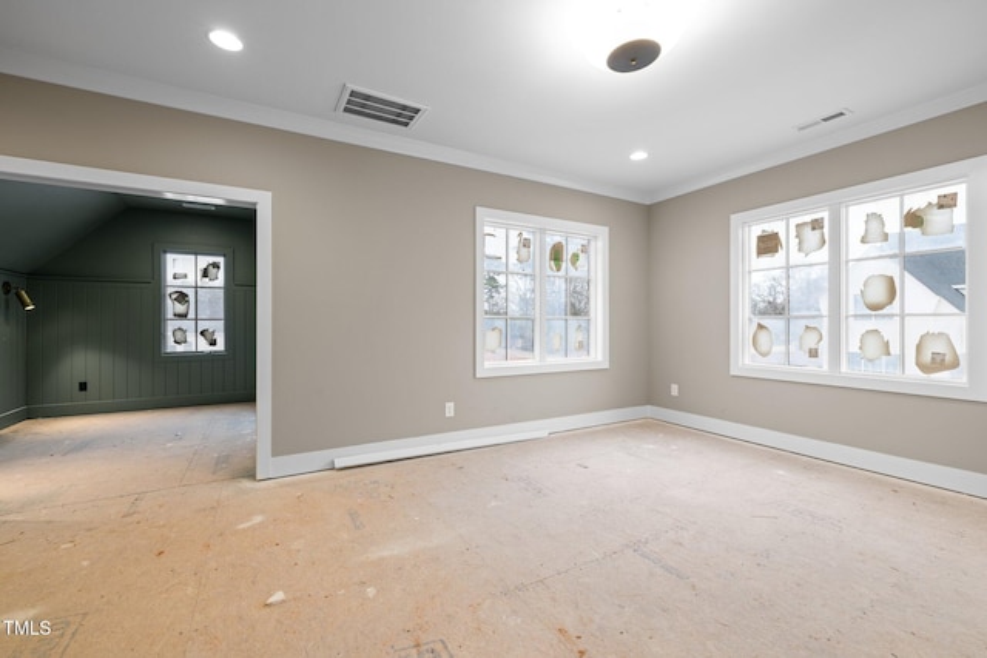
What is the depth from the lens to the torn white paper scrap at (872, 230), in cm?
342.6
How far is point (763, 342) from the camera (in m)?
4.188
